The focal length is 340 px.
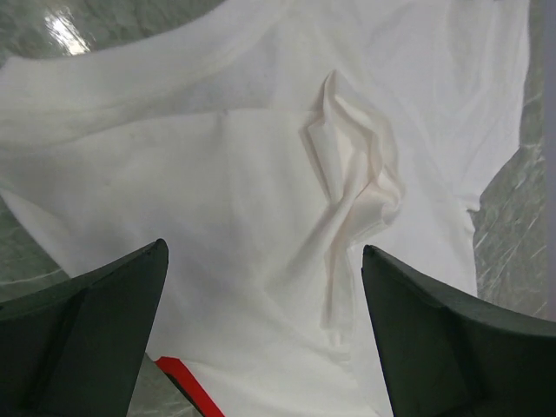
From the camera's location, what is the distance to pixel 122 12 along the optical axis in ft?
0.561

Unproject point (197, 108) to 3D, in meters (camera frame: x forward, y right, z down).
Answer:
(0.203, -0.047, -0.061)

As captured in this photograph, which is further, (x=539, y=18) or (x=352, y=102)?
(x=539, y=18)

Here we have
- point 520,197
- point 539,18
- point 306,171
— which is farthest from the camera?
point 520,197

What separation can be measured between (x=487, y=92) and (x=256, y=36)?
0.970 ft

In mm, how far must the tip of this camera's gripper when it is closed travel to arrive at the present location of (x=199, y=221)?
83

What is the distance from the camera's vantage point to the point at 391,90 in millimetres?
289

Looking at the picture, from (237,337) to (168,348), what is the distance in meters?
0.052

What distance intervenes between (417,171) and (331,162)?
116 mm

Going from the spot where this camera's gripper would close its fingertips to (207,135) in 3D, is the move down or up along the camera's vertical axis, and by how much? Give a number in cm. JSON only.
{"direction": "up", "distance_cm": 6.4}

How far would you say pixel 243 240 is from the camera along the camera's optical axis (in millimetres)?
241

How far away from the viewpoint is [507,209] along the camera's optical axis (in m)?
0.469

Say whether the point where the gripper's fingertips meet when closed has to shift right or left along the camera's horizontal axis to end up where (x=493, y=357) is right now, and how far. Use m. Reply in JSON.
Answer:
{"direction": "right", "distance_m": 0.043}

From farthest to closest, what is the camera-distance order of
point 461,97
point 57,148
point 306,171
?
point 461,97 → point 306,171 → point 57,148

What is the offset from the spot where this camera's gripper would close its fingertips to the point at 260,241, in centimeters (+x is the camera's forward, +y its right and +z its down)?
(10.0, -0.6, 0.5)

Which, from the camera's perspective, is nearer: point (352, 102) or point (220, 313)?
point (220, 313)

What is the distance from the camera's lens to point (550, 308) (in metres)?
0.666

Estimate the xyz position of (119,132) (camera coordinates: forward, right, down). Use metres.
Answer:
(0.183, -0.085, -0.042)

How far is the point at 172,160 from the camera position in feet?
0.660

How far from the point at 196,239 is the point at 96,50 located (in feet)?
0.387

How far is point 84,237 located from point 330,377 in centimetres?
26.0

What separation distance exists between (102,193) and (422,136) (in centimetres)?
28.2

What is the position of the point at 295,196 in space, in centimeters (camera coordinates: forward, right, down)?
(25.8, 1.4, -1.1)

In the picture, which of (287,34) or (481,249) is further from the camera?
(481,249)

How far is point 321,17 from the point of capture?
236 millimetres

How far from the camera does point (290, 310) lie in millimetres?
282

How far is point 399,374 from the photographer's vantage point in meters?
0.103
